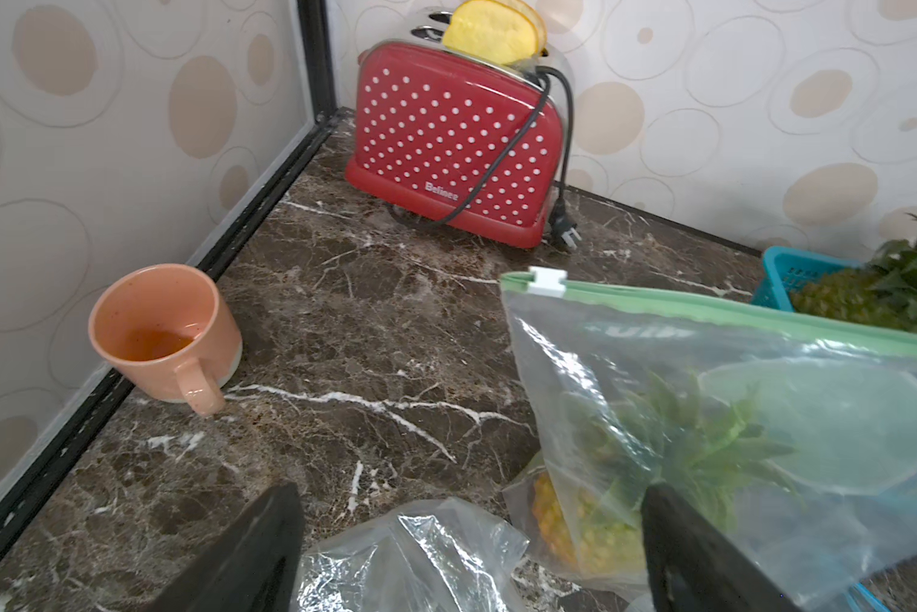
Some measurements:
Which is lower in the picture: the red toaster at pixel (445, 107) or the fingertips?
The fingertips are lower in the picture.
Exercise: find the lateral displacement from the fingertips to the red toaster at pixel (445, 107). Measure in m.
0.02 m to the left to line up with the red toaster at pixel (445, 107).
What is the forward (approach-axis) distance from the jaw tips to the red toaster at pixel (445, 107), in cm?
41 cm from the fingertips.
